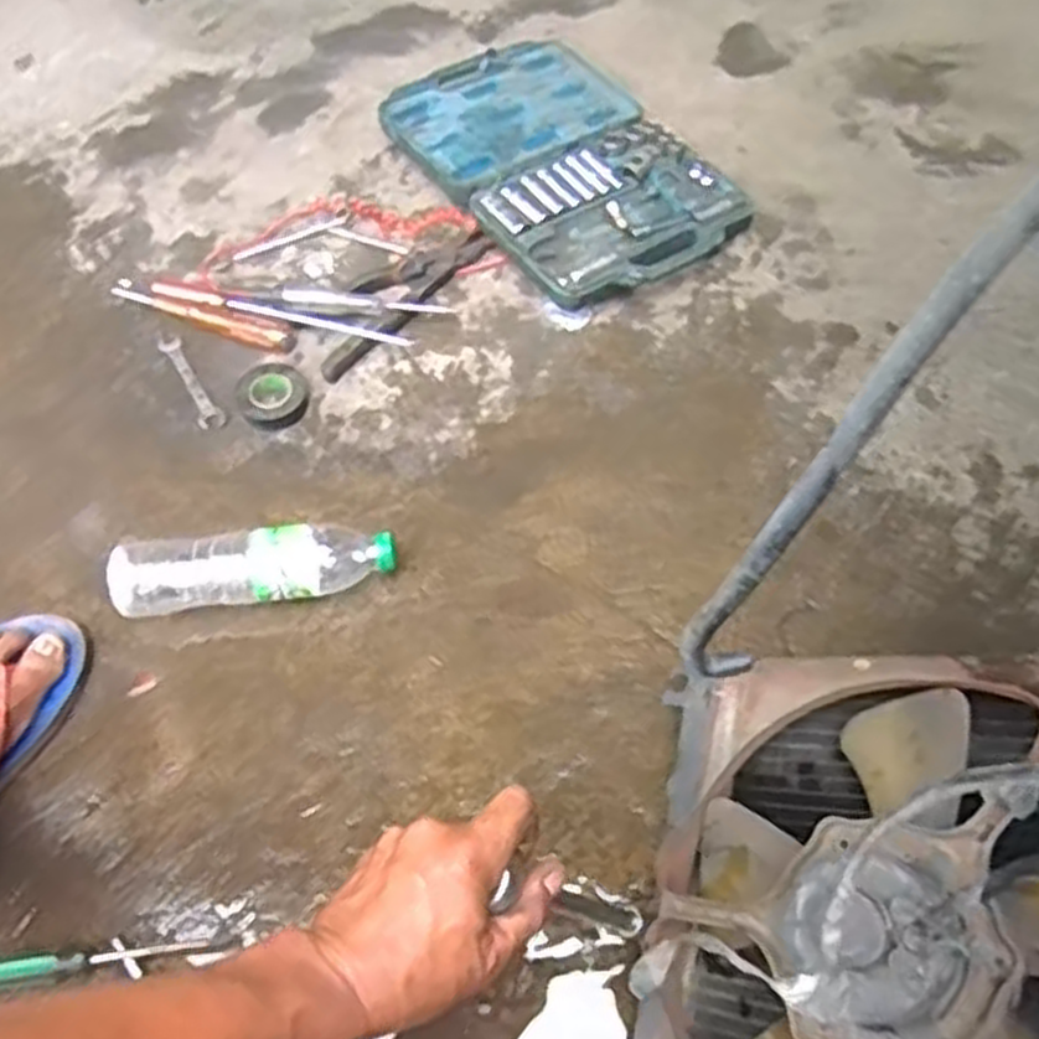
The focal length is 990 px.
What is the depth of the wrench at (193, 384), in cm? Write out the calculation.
Edge pixels: (163, 338), (217, 428)
True size parallel to the image plane ≈ 9.9 cm
Size in pixels = √((217 - 163)² + (428 - 338)²) = 105 px
Depth = focal length × true size / size in pixels = 990 × 9.9 / 105 = 93.3 cm
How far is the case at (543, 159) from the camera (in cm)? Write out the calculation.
Edge pixels: (465, 59), (677, 271)
True size parallel to the image plane ≈ 31.6 cm
Size in pixels = √((677 - 465)² + (271 - 59)²) = 300 px
Depth = focal length × true size / size in pixels = 990 × 31.6 / 300 = 104.3 cm
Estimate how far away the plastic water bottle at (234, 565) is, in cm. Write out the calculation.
Edge pixels: (105, 582), (396, 550)
True size parallel to the image plane ≈ 23.7 cm
Size in pixels = √((396 - 105)² + (582 - 550)²) = 293 px
Depth = focal length × true size / size in pixels = 990 × 23.7 / 293 = 80.1 cm
